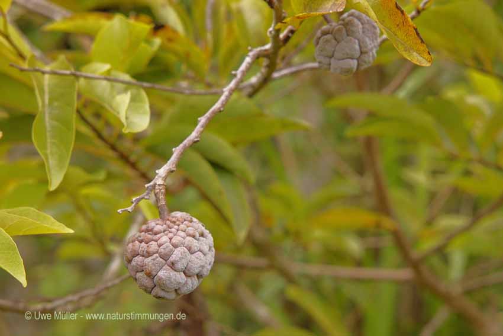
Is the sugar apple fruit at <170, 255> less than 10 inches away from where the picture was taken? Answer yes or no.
No
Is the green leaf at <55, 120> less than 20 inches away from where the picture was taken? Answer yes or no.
No
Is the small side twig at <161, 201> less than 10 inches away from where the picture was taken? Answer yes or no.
No
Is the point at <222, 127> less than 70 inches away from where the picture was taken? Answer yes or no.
Yes
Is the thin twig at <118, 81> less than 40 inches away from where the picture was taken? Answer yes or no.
Yes
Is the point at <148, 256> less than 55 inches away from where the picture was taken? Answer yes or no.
Yes
